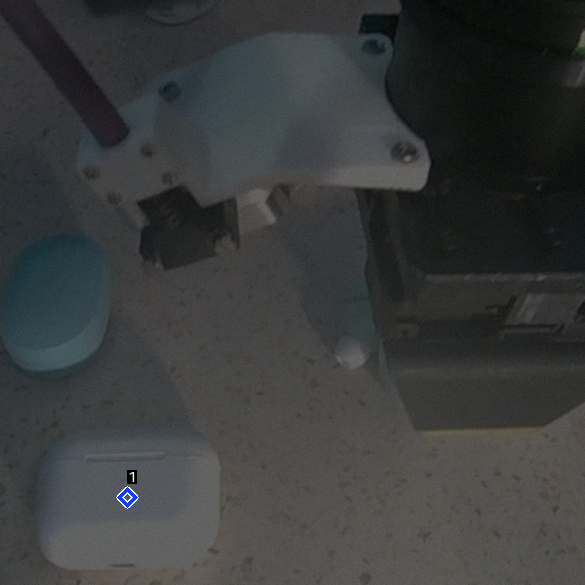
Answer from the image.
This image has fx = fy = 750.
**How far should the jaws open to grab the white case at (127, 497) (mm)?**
41 mm.

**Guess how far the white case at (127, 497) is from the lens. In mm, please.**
233 mm.

